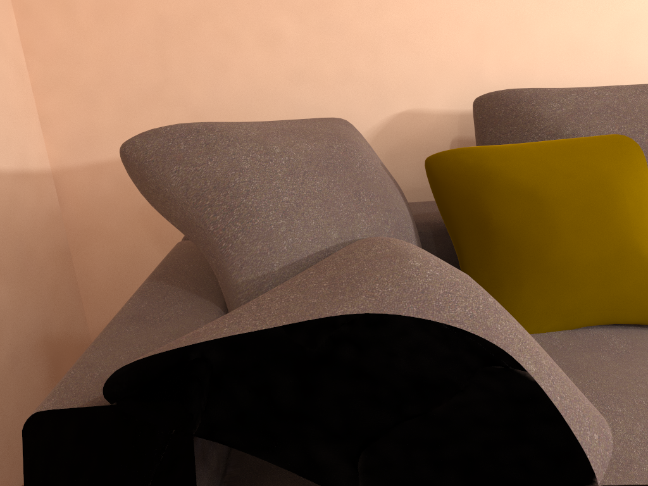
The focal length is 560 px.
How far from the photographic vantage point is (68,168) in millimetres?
2056

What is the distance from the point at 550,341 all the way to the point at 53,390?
1.03m

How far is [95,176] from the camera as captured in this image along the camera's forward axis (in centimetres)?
206

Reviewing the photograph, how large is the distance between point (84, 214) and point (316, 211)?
50.0 inches

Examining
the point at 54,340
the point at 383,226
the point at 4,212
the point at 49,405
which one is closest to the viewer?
the point at 49,405

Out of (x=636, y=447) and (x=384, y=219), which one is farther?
(x=384, y=219)

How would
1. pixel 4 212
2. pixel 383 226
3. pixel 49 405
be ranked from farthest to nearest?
pixel 4 212 → pixel 383 226 → pixel 49 405

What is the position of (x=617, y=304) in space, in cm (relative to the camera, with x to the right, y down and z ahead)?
(69, 15, 132)

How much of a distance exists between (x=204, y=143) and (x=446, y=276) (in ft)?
1.92

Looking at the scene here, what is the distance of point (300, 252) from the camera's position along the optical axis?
115 centimetres

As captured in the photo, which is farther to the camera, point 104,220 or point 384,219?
point 104,220

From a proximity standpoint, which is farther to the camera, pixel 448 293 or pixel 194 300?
pixel 194 300

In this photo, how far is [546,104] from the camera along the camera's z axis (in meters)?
1.59

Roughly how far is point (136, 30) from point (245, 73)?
0.39 meters

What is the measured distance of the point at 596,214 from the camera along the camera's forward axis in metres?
1.31

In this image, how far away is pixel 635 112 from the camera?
4.97 ft

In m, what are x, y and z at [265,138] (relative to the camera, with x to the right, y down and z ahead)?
(-0.13, -0.24, 1.27)

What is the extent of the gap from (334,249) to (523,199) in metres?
0.48

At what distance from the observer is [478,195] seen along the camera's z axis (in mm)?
1366

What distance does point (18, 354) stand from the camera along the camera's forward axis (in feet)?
5.94

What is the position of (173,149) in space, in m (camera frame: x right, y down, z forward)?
(-0.32, -0.20, 1.19)

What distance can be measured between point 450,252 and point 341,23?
33.3 inches

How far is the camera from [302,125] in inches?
57.8
